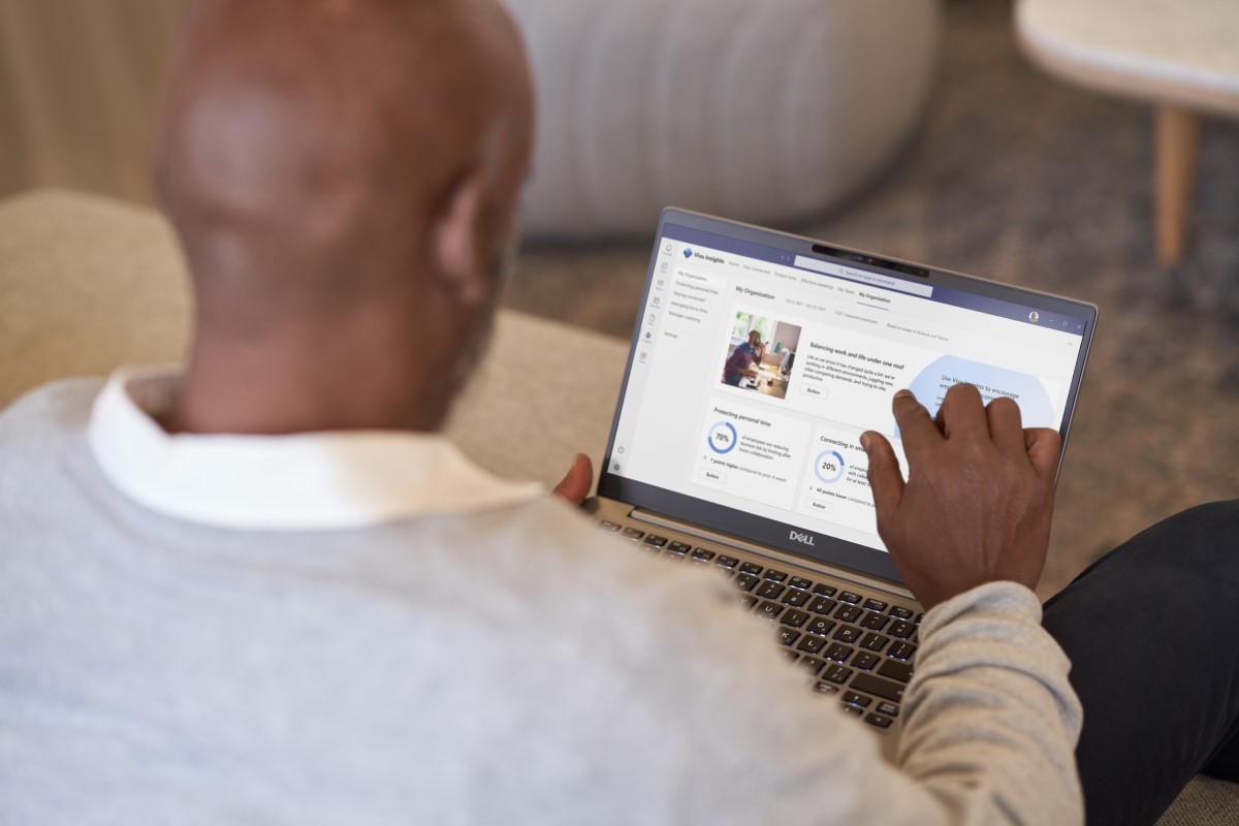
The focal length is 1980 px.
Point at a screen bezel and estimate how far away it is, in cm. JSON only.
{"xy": [851, 259], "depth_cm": 129.5}
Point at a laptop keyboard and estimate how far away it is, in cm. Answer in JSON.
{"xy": [817, 627], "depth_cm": 124.0}
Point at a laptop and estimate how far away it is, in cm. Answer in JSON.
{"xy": [798, 423], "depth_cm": 129.9}
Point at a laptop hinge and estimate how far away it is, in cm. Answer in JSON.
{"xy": [769, 552], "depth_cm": 130.8}
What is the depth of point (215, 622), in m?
0.884
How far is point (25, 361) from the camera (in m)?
1.624
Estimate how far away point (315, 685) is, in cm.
87.4
